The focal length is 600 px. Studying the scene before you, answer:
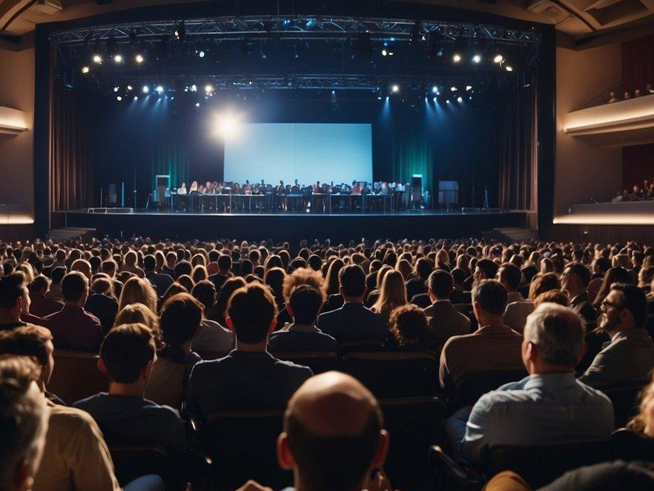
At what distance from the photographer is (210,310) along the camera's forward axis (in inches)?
198

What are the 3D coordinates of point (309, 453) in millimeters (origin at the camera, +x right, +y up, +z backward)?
(-38, -446, -1298)

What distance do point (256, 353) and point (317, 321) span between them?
1832mm

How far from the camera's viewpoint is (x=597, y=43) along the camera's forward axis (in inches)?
733

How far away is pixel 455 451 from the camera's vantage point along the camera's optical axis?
281 centimetres

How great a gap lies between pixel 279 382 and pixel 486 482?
0.96m

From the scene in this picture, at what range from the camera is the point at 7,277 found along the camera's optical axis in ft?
13.0

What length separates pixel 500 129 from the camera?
883 inches

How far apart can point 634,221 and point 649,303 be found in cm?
1301

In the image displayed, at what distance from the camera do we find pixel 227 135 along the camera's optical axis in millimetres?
22787

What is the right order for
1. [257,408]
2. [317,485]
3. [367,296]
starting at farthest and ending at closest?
[367,296] > [257,408] > [317,485]

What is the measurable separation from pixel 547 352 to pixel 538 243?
11909 millimetres

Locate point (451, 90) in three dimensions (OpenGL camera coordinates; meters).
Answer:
(4.49, 5.59, -21.96)

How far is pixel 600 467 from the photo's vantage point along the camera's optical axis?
1.39 m

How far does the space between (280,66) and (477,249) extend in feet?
30.8

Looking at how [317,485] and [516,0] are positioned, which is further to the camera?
[516,0]

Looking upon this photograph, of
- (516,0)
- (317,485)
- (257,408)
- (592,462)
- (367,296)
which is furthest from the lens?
(516,0)

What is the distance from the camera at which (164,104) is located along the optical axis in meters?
22.8

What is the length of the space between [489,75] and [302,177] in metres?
7.46

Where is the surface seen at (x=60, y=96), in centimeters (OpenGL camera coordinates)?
(-885, 494, -1921)

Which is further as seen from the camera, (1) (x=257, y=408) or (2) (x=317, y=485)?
(1) (x=257, y=408)

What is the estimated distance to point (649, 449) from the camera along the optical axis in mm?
2102
